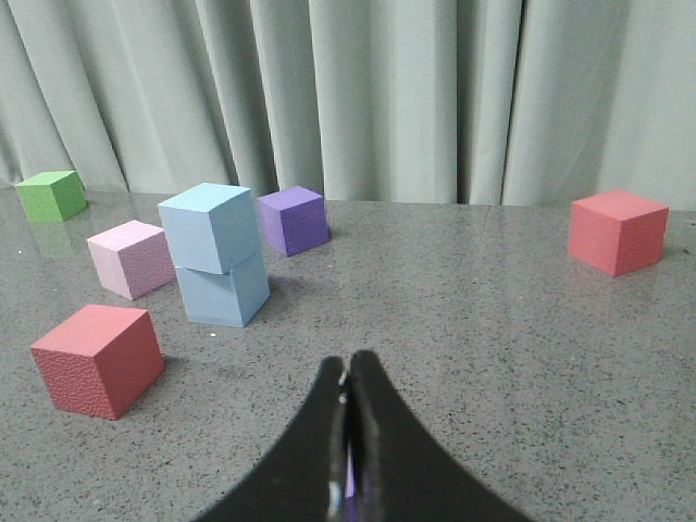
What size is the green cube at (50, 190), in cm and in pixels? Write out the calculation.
Actual size ≈ 8.1 cm
Edges: (44, 172), (60, 221)
Size in the image = sqrt((60 - 44)^2 + (221 - 172)^2) = 52 px
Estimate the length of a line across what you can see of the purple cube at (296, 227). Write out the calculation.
Actual size ≈ 8.0 cm
Edges: (285, 189), (304, 250)
Size in the image = sqrt((304 - 285)^2 + (250 - 189)^2) = 64 px
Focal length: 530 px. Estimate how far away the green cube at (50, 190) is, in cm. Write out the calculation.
Distance = focal length * actual size / size in the image = 530 * 8.1 / 52 = 82.6 cm
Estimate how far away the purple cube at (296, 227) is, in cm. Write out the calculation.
Distance = focal length * actual size / size in the image = 530 * 8.0 / 64 = 66.2 cm
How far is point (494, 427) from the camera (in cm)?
36.5
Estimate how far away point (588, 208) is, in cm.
53.2
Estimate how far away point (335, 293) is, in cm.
54.8
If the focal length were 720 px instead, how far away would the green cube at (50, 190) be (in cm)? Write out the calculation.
Distance = focal length * actual size / size in the image = 720 * 8.1 / 52 = 112.2 cm
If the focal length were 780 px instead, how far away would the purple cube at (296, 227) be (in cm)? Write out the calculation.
Distance = focal length * actual size / size in the image = 780 * 8.0 / 64 = 97.5 cm
